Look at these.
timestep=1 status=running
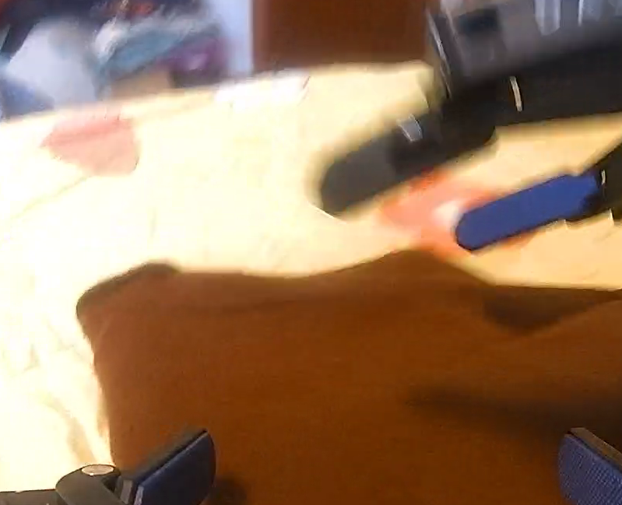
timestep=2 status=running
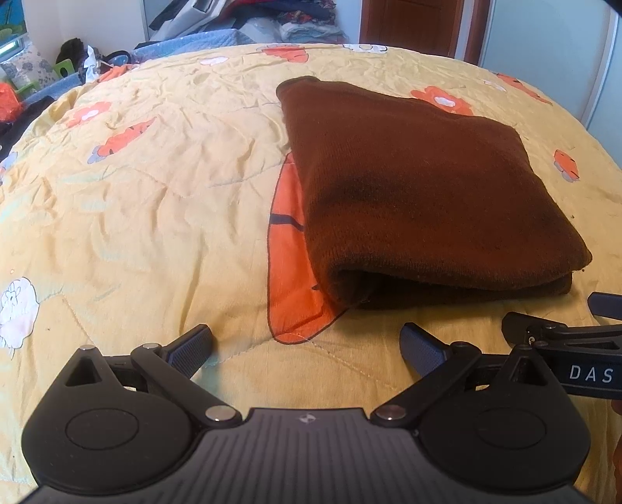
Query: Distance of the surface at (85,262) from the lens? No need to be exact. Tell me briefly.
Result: It's 178 mm away.
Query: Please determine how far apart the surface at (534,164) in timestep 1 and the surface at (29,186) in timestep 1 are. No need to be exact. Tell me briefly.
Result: That's roughly 421 mm.
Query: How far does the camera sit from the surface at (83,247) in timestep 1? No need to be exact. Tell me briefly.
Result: 373 mm, roughly.
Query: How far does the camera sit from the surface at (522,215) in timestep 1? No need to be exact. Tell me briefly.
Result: It's about 218 mm away.
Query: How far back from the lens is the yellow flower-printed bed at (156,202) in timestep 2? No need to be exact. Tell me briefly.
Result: Depth: 217 mm.
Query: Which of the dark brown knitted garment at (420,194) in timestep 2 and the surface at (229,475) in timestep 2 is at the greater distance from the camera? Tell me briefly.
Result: The dark brown knitted garment at (420,194) in timestep 2 sits farther back.
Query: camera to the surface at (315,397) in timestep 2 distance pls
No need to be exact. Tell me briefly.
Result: Approximately 133 mm.
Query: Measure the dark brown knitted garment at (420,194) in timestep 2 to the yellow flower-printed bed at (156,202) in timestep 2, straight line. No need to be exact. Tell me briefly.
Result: The distance is about 201 mm.
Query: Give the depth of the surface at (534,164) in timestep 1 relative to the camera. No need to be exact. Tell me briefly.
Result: It's roughly 439 mm from the lens.
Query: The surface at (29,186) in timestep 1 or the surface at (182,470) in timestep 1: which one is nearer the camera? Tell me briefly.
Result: The surface at (182,470) in timestep 1 is closest.
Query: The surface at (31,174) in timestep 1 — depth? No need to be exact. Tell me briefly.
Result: Close to 487 mm.
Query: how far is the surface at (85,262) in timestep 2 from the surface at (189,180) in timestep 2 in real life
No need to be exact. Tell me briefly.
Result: Just about 113 mm.
